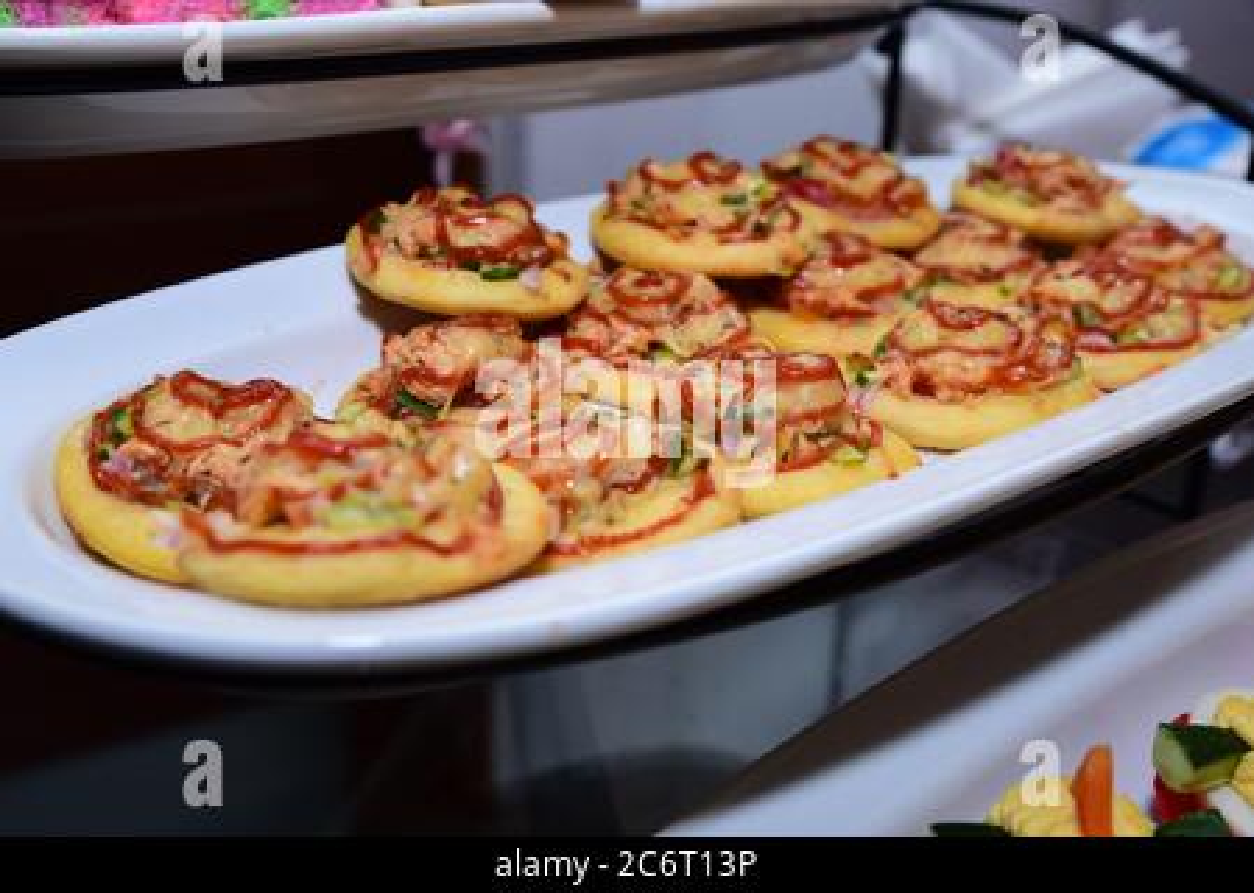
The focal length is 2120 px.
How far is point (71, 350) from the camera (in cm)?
54.7
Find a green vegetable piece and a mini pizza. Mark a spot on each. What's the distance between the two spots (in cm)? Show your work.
Green vegetable piece: pixel (1196, 754), depth ~ 54.1 cm
Mini pizza: pixel (364, 523), depth ~ 44.9 cm
Offset in the image plane ~ 21.0 cm
Depth offset = 54.1 - 44.9 = 9.2 cm
Straight-line distance = sqrt(offset in the image plane**2 + depth offset**2) = sqrt(21.0**2 + 9.2**2) = 22.9 cm
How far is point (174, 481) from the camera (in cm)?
51.4
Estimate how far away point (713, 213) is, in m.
0.651
